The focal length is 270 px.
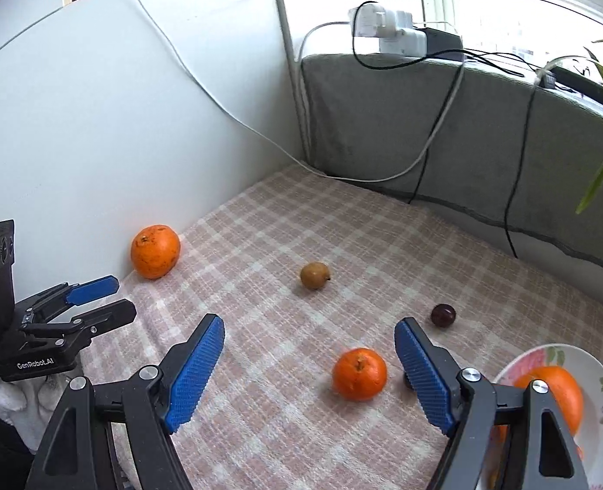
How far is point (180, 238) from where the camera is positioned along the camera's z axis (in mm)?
374

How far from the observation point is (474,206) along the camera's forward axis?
0.28 metres

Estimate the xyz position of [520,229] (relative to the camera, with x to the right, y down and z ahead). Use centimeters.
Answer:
(26.2, -2.0, 24.1)

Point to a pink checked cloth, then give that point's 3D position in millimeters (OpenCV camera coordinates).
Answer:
(306, 235), at (6, -11, 332)

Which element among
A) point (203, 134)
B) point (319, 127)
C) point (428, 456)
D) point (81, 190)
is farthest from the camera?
point (319, 127)

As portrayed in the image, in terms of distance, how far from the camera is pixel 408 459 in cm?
13.3

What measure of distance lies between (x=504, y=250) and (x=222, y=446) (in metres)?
0.36

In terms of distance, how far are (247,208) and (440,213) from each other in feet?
0.91

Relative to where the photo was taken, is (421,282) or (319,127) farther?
(319,127)

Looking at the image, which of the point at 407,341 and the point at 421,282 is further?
the point at 421,282

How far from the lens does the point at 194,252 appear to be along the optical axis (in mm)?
342

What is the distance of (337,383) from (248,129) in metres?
0.38

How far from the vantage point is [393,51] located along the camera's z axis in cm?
26.2

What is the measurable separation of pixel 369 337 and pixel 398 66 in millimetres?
296

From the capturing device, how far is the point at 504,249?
0.850ft

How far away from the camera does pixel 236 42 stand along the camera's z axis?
11.95 inches

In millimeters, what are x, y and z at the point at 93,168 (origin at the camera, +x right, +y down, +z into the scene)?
(-265, -98, 255)

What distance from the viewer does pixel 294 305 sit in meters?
0.26
